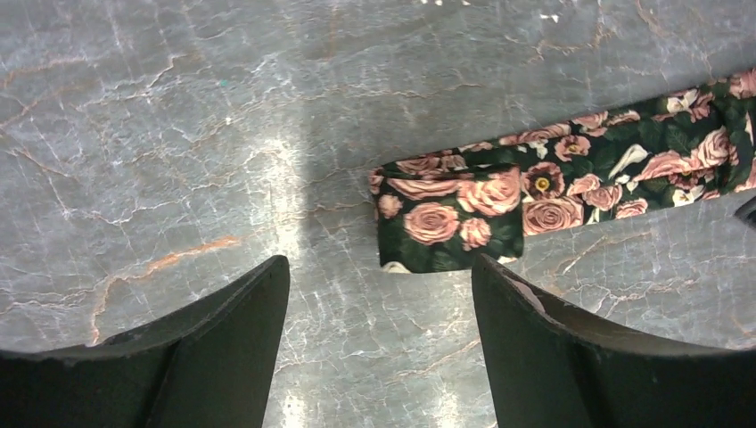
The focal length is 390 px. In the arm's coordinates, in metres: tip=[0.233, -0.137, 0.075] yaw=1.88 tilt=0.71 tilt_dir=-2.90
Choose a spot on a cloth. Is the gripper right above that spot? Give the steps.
Cloth: at (652, 155)
Spot straight below the gripper: (374, 239)
Offset right in the image ≈ 0.148 m
Offset up in the image ≈ 0.040 m
Image right, in the arm's axes = (cos(yaw), sin(yaw)) = (cos(1.88), sin(1.88)) = (-0.304, 0.953)
Image up, in the arm's axes = (-sin(yaw), cos(yaw)) = (-0.953, -0.304)
Move = offset right × image right + offset up × image up = 0.148 × (-0.304, 0.953) + 0.040 × (-0.953, -0.304) = (-0.083, 0.129) m
Goal = tip + move = (0.233, -0.137) + (-0.083, 0.129) = (0.150, -0.008) m
Length of the move = √((-0.083)² + 0.129²) = 0.153 m
Lined up (within 0.02 m)? 0.153 ≥ 0.02, so no
